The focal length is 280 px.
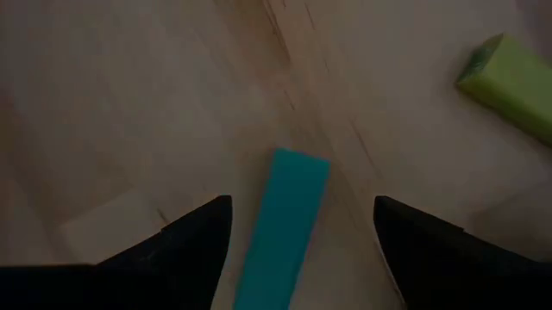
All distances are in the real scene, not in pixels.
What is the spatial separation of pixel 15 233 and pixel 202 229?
0.12 metres

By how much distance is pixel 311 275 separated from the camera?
13.6cm

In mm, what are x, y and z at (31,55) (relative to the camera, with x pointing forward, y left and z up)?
(126, 112, 46)

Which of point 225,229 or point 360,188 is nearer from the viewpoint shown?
point 225,229

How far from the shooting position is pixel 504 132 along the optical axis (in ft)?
0.44

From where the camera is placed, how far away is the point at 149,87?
128mm

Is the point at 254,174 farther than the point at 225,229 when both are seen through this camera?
Yes

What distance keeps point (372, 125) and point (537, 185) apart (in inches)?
3.48

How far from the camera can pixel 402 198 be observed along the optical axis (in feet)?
0.44

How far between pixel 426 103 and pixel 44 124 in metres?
0.18

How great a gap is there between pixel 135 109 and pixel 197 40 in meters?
0.04

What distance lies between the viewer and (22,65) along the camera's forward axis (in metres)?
0.13

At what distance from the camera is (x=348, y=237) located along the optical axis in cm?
13.5

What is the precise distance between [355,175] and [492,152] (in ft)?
0.22

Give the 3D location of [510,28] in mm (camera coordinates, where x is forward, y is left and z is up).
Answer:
(132, -110, 61)

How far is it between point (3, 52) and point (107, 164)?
67 millimetres

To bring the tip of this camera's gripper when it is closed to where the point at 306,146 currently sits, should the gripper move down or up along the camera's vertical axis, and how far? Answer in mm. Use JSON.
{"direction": "up", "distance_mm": 23}

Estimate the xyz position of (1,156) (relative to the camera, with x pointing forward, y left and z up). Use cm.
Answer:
(12.8, 12.7, 0.0)

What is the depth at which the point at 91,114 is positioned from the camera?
5.05 inches

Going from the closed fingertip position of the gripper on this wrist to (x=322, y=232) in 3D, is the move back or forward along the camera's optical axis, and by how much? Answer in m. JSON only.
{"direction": "forward", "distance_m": 0.026}

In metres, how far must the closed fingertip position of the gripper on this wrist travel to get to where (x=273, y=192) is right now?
0.02

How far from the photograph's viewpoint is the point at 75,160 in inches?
5.08

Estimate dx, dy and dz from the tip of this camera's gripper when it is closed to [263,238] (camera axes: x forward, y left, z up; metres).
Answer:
(0.010, 0.017, -0.016)

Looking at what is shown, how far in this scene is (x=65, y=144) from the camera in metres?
0.13
